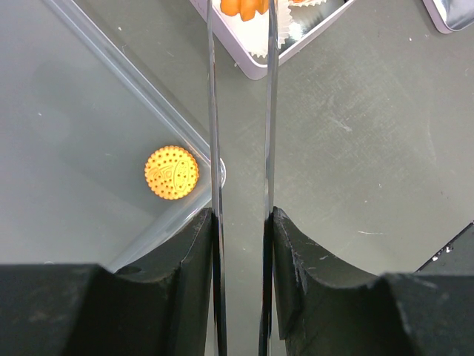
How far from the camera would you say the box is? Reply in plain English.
22.9 centimeters from the camera.
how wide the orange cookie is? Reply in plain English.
I'd say 4.8 centimeters.
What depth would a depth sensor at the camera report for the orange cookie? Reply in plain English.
Approximately 26.2 centimeters.
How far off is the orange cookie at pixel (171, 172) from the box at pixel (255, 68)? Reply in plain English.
Roughly 11.5 centimeters in a straight line.
